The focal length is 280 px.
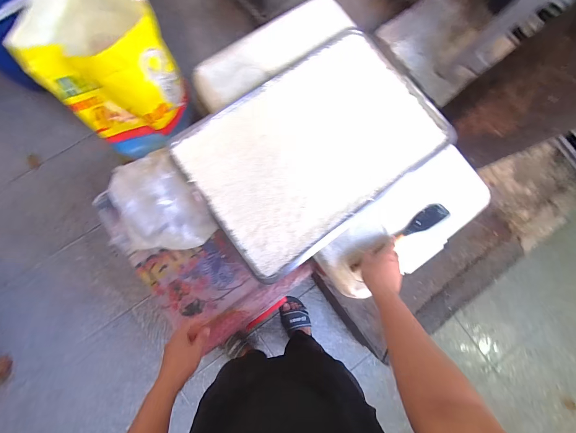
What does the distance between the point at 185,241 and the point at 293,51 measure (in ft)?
1.948

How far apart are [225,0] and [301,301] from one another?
58.67 inches

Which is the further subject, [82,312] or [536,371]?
[536,371]

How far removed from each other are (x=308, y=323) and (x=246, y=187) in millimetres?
806

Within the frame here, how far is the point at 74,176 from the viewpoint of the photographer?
49.66 inches

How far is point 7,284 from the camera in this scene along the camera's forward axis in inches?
46.36

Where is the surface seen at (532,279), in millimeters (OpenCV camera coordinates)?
(1166, 299, 1350)

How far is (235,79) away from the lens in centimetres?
72.4

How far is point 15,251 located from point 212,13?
1.419 meters

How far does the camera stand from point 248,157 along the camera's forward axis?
2.111 ft

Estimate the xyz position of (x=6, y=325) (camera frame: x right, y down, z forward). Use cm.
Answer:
(-113.6, 43.8, 114.6)

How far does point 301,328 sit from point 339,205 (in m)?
0.735

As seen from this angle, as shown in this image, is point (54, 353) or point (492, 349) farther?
point (492, 349)

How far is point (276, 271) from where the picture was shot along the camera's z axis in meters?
0.610

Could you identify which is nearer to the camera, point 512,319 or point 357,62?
point 357,62

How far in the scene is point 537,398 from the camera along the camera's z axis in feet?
4.263

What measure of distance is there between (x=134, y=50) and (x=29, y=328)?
119.6 cm

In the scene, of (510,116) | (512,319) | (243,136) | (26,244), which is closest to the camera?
(243,136)

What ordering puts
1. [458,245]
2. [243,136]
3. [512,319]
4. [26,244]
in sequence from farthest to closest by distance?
[512,319] > [26,244] > [458,245] > [243,136]

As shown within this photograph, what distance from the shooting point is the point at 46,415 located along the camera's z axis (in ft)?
3.746

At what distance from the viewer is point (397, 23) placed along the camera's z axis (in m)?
1.193

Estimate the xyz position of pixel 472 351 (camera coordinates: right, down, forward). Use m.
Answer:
(0.849, 0.623, 1.308)

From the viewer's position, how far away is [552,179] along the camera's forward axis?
1165 mm
